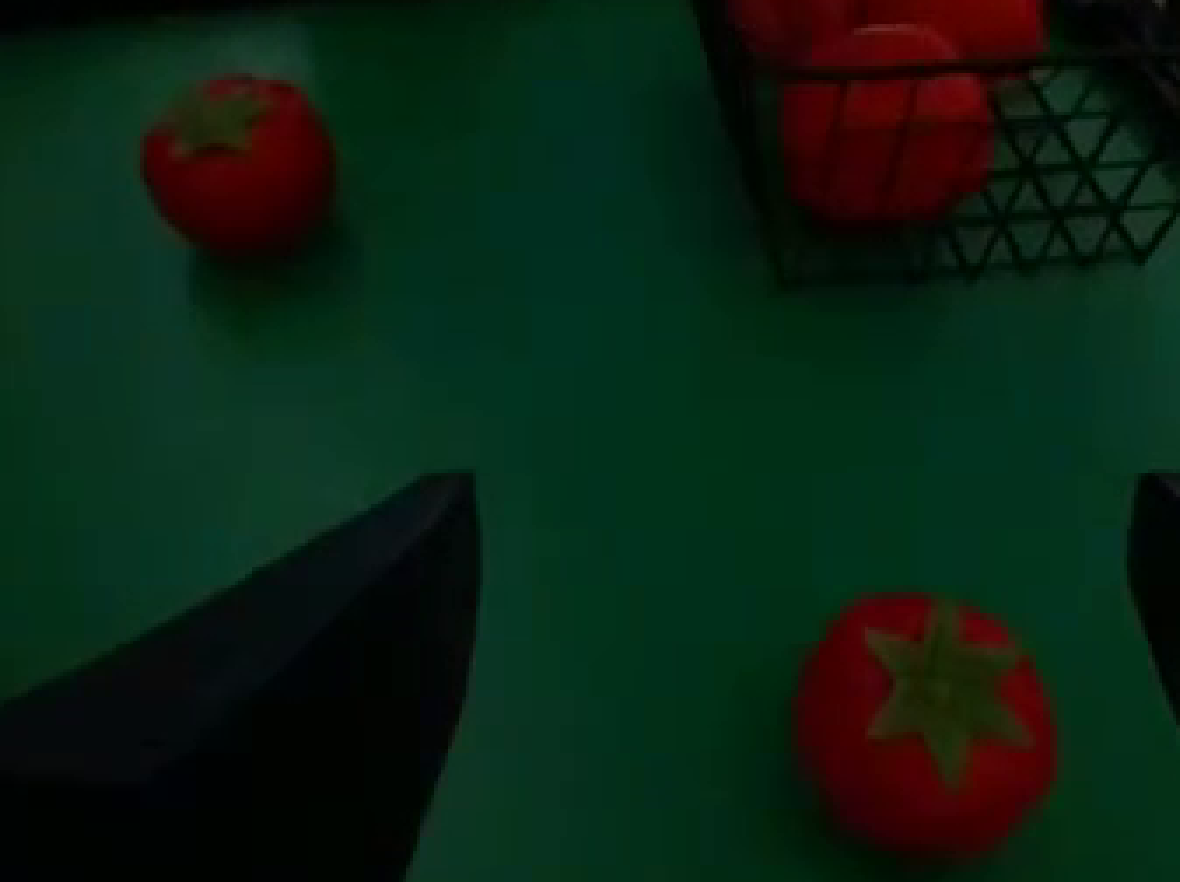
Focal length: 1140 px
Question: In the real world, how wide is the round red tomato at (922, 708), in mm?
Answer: about 65 mm

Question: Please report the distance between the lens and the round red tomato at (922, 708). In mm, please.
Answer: about 281 mm

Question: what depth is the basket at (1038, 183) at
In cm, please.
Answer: about 50.8 cm

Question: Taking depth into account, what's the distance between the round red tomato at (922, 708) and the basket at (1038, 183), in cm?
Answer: about 29.2 cm

